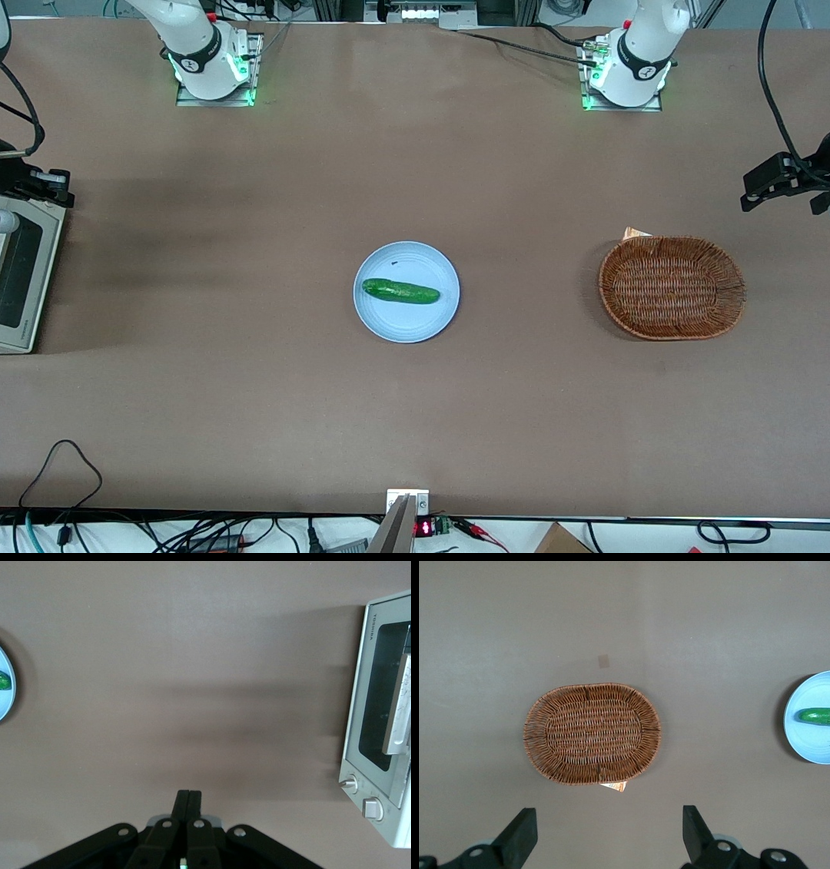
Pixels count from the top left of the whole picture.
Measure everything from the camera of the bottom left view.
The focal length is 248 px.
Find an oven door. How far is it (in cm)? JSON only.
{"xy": [380, 722], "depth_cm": 40.3}
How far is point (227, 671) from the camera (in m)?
0.501
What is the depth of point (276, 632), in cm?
47.7
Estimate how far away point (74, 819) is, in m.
0.611
